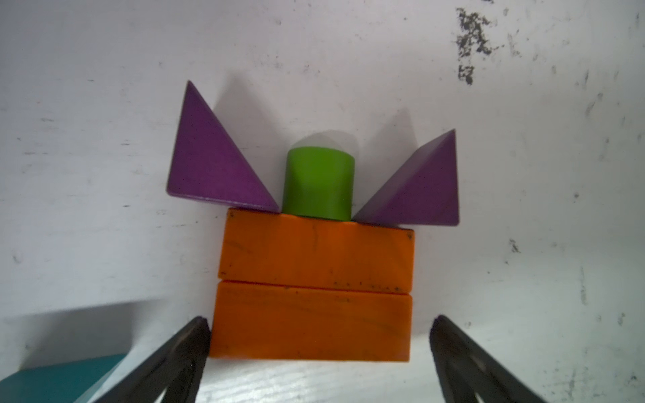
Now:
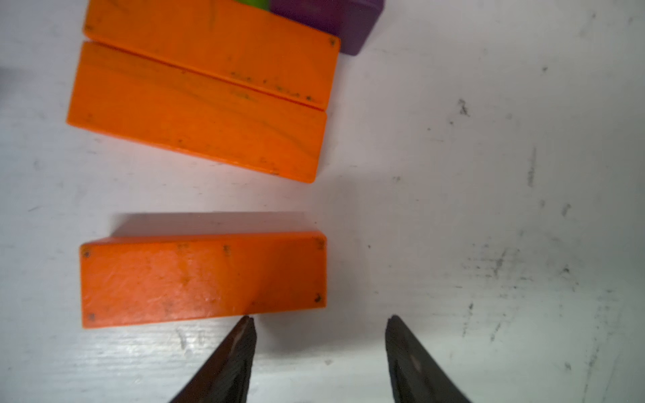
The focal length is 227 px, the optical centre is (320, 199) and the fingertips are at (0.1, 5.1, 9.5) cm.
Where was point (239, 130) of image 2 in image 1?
[344, 331]
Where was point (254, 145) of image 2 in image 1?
[358, 341]
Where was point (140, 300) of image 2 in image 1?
out of view
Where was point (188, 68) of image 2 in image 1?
[300, 287]
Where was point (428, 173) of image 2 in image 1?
[494, 312]
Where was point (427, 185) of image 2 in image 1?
[495, 324]
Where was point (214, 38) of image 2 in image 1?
[318, 257]
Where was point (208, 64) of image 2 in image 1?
[315, 280]
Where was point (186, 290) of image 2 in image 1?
out of view
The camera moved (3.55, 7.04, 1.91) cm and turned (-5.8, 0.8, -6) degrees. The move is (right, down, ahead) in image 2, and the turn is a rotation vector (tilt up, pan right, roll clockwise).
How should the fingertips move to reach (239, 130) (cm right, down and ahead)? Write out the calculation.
Same point in image 1: (344, 331)
Lens distortion: small
Corrected for the turn = (344, 331) rotated by (5.8, -0.8, 6) degrees = (328, 303)
Disparity in y = 303 - 130 = 173 px
Pixels from centre = 303 - 199 = 104 px
Depth = (focal length * move down - pixels from centre * move ahead) / disparity = (227 * 7.04 - 104 * 1.91) / 173 = (1598.08 - 198.64) / 173 = 1399.44 / 173 = 8.1 cm
Right of the camera ≈ -2.9 cm
Down from the camera ≈ -2.3 cm
Offset = (right, down, depth) - fingertips = (-2.9, -2.3, 8.1) - (0.1, 5.1, 9.5) = (-3.0, -7.4, -1.4) cm
Between the fingers? no
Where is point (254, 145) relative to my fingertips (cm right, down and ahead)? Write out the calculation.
Same point in image 1: (358, 341)
Lens distortion: small
Corrected for the turn = (358, 341) rotated by (5.8, -0.8, 6) degrees = (340, 313)
Disparity in y = 313 - 145 = 168 px
Pixels from centre = 313 - 199 = 114 px
Depth = (focal length * move down - pixels from centre * move ahead) / disparity = (227 * 7.04 - 114 * 1.91) / 168 = (1598.08 - 217.74) / 168 = 1380.34 / 168 = 8.2 cm
Right of the camera ≈ -2.4 cm
Down from the camera ≈ -1.8 cm
Offset = (right, down, depth) - fingertips = (-2.4, -1.8, 8.2) - (0.1, 5.1, 9.5) = (-2.5, -6.9, -1.3) cm
Between the fingers? no
